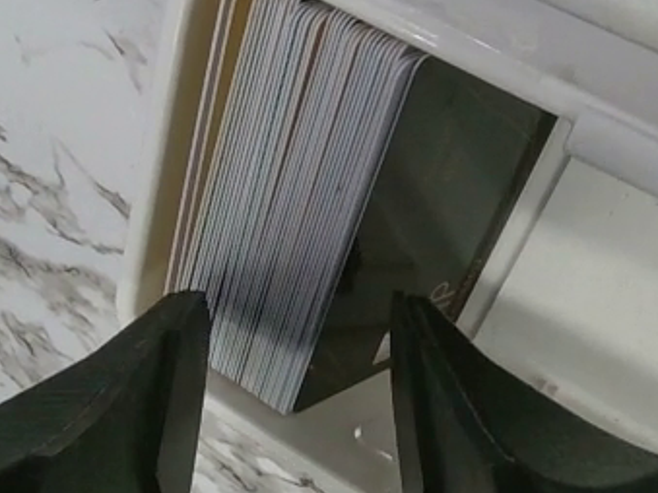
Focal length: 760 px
[request] What is the distance between the camera and the point at (x=610, y=319)?
[A] 17.5cm
[B] 8.6cm
[reply] [A]
[request] How far is it from the point at (x=422, y=233) over to the point at (x=530, y=294)?
[A] 2.7cm
[B] 4.6cm
[reply] [B]
[request] What's the as-the-crow-flies distance from the point at (x=57, y=123) to the point at (x=631, y=422)?
[A] 36.0cm
[B] 18.5cm
[reply] [B]
